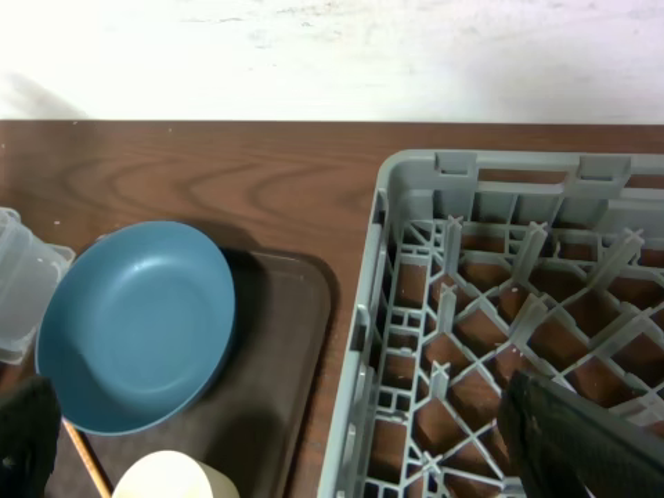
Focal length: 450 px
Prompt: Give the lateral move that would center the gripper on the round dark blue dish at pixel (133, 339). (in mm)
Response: Approximately 142 mm to the left.

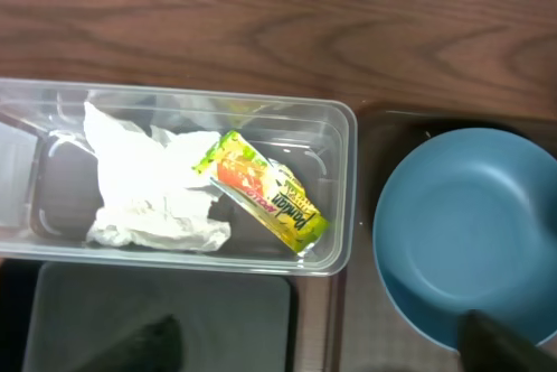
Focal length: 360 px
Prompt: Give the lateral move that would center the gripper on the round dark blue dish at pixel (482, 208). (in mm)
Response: Approximately 170 mm to the right.

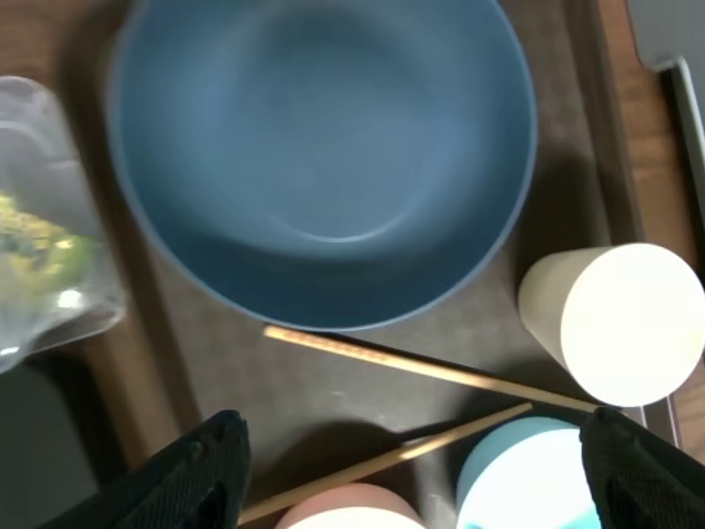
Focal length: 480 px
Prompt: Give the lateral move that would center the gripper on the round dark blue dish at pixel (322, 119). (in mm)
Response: Approximately 51 mm to the left.

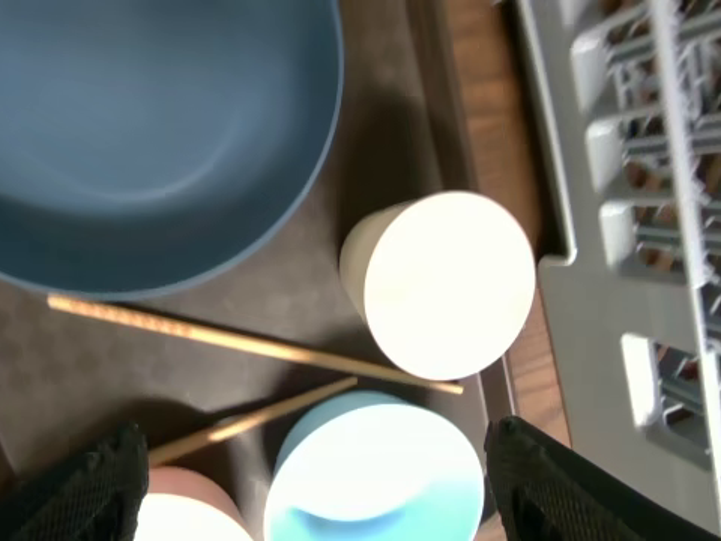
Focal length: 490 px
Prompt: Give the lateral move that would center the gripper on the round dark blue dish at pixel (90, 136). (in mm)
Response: Approximately 110 mm to the left.

